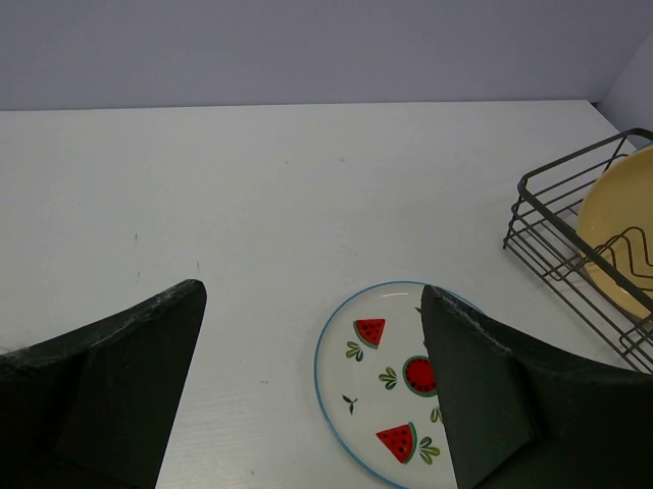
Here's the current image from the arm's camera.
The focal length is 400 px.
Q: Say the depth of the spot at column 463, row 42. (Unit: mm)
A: ~638mm.
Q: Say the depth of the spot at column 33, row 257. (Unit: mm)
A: ~437mm.
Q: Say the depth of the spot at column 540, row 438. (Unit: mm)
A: ~66mm.
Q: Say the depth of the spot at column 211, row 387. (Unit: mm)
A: ~370mm.
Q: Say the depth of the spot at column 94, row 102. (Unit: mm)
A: ~608mm.
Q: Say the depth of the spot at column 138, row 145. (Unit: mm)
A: ~567mm.
